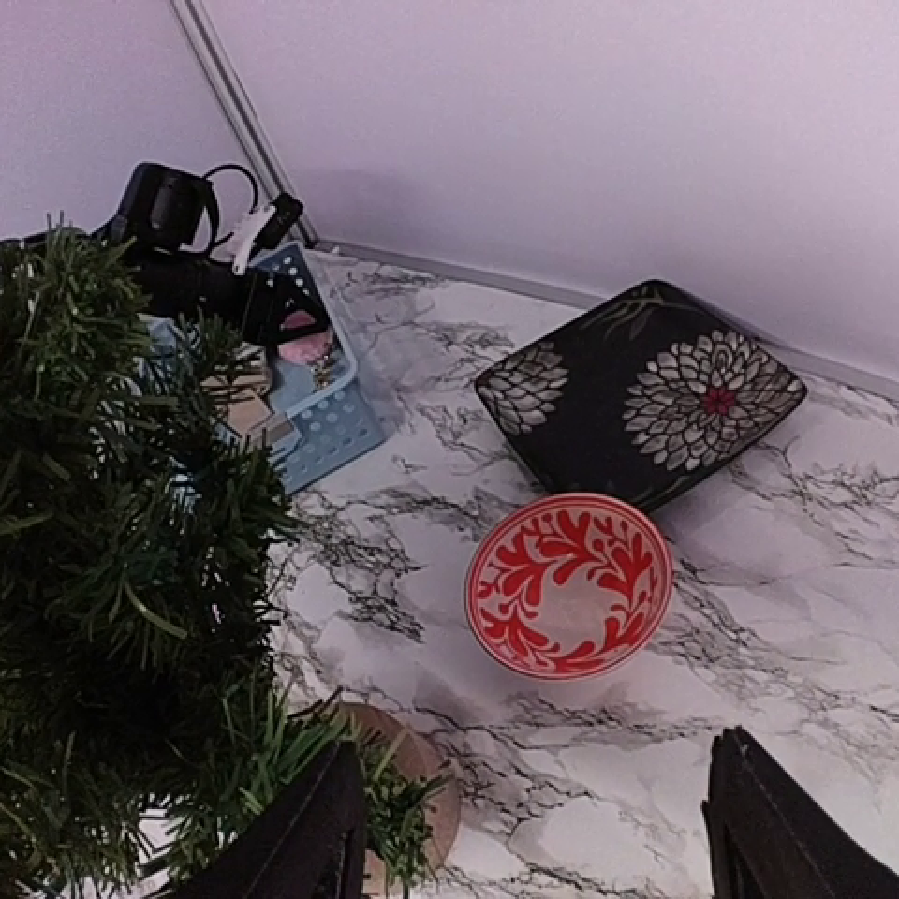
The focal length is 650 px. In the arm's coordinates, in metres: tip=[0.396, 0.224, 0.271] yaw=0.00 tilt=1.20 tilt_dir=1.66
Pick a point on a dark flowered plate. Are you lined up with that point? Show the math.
Dark flowered plate: at (648, 392)
Going straight down, the gripper lands at: (648, 869)
Offset right in the image ~ 0.036 m
Offset up in the image ~ 0.329 m
Image right, in the arm's axes = (cos(yaw), sin(yaw)) = (cos(0.00), sin(0.00)) = (1.000, 0.000)
Image up, in the arm's axes = (-sin(yaw), cos(yaw)) = (0.000, 1.000)
Move = offset right * image right + offset up * image up = 0.036 * (1.000, 0.000) + 0.329 * (0.000, 1.000) = (0.036, 0.329) m
Target = tip + move = (0.396, 0.224) + (0.036, 0.329) = (0.432, 0.553) m
Distance to move = sqrt(0.036**2 + 0.329**2) = 0.331 m
Lined up (within 0.02 m)? 0.331 >= 0.02, so no
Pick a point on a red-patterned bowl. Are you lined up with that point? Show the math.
Red-patterned bowl: at (570, 581)
Going straight down, the gripper lands at: (648, 869)
Offset right in the image ~ -0.032 m
Offset up in the image ~ 0.175 m
Image right, in the arm's axes = (cos(yaw), sin(yaw)) = (cos(0.00), sin(0.00)) = (1.000, 0.000)
Image up, in the arm's axes = (-sin(yaw), cos(yaw)) = (0.000, 1.000)
Move = offset right * image right + offset up * image up = -0.032 * (1.000, 0.000) + 0.175 * (0.000, 1.000) = (-0.032, 0.175) m
Target = tip + move = (0.396, 0.224) + (-0.032, 0.175) = (0.364, 0.399) m
Distance to move = sqrt((-0.032)**2 + 0.175**2) = 0.178 m
Lined up (within 0.02 m)? 0.178 >= 0.02, so no
